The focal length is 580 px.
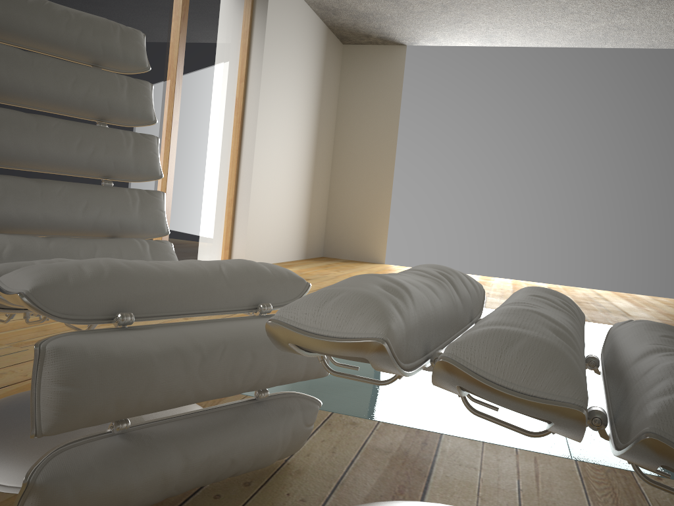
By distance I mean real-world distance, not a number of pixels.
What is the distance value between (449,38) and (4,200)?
5.59m

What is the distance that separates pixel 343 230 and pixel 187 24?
331 cm

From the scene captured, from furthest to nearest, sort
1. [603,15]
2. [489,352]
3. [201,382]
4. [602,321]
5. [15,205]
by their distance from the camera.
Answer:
1. [603,15]
2. [602,321]
3. [15,205]
4. [201,382]
5. [489,352]

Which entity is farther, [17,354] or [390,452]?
[17,354]

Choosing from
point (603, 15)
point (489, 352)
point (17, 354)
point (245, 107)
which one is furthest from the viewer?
point (603, 15)

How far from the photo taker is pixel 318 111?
6111mm

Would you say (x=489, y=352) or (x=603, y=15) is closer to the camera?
(x=489, y=352)

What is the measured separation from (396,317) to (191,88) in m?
3.77

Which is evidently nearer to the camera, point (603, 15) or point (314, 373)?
point (314, 373)

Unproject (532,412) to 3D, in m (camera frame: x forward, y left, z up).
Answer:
(0.47, -0.16, -0.14)

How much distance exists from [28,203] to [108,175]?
26 cm

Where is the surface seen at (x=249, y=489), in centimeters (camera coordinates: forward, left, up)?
(104, 16, -45)

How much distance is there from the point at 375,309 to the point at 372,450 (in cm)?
83

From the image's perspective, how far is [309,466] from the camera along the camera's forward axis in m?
1.16

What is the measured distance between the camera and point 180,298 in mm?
970

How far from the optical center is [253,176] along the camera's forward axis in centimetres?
476

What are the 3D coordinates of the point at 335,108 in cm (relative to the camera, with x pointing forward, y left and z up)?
(666, 2, 145)

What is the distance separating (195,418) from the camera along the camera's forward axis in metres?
0.98

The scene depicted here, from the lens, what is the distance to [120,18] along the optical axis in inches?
127

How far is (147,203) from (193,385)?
0.73 meters

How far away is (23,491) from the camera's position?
2.49ft

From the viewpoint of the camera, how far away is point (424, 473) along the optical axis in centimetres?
118

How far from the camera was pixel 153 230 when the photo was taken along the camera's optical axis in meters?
1.51
